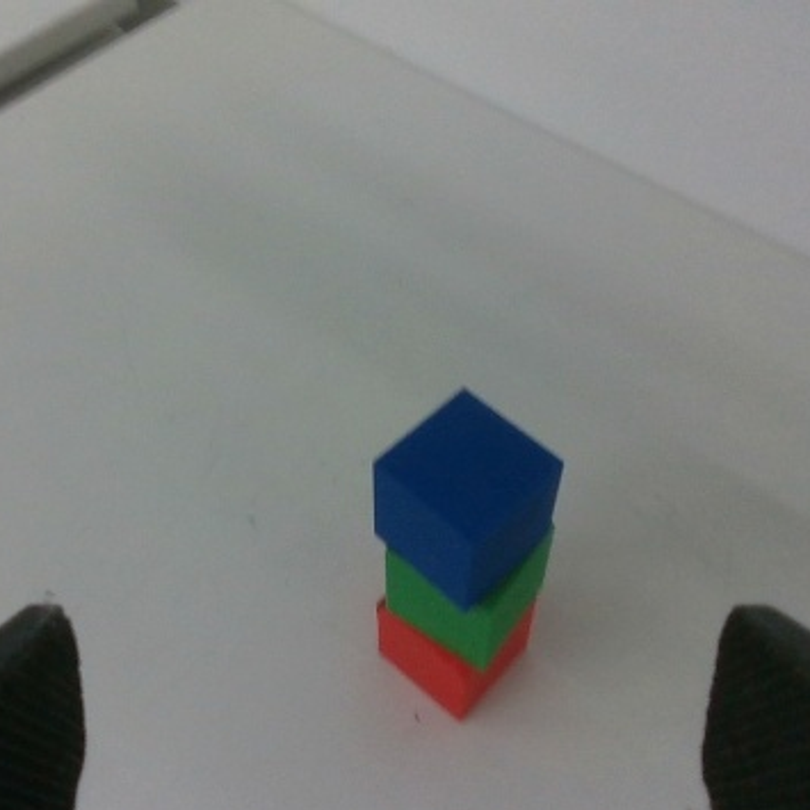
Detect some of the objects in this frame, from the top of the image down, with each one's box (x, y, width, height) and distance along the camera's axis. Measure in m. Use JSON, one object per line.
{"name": "blue cube", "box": [374, 390, 190, 219], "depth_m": 0.365}
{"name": "green cube", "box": [386, 529, 166, 142], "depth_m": 0.404}
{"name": "red cube", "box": [376, 600, 160, 119], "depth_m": 0.444}

